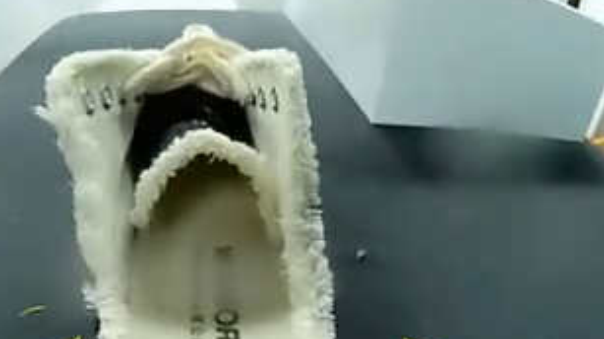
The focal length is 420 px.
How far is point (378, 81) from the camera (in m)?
0.309
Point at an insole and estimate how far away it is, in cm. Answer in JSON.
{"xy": [211, 312], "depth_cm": 14.6}
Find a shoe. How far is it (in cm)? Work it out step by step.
Location: (185, 138)
Endpoints: (85, 294), (322, 244)
Apparent size = sqrt((322 - 85)^2 + (294 - 244)^2) = 242 px
True size ≈ 7.5 cm
Distance from the camera = focal length * true size / apparent size = 420 * 7.5 / 242 = 13.0 cm
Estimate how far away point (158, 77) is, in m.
0.187
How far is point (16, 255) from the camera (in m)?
0.192
